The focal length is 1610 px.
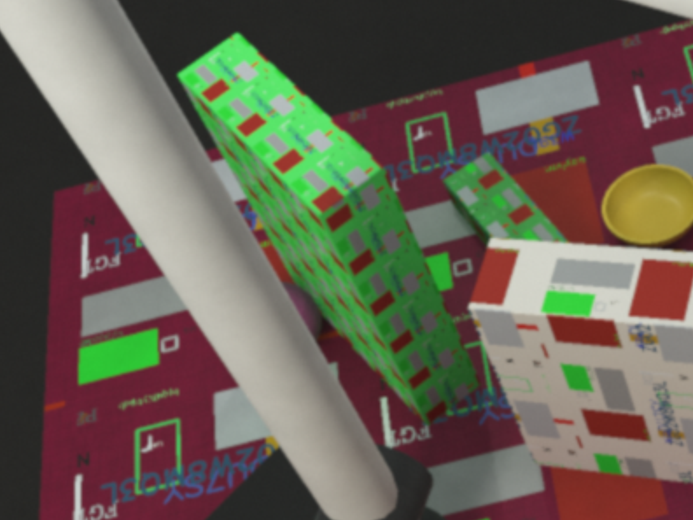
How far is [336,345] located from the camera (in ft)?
4.45

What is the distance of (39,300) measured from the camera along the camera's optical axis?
264.6 cm

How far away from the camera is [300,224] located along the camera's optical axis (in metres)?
1.17

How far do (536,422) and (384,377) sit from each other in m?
0.17

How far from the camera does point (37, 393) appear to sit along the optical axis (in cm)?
252.9

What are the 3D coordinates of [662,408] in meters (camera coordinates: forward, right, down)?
(1.099, 0.217, 0.103)

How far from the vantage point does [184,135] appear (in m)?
0.82

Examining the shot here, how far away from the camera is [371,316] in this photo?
3.813ft

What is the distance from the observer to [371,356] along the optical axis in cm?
128.9

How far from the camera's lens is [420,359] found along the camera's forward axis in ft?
4.01

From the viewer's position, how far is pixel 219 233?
0.86 metres

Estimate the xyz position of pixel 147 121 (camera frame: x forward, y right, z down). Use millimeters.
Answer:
(792, -95, -67)

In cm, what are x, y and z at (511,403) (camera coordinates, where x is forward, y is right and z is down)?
(115.9, 11.9, 10.4)
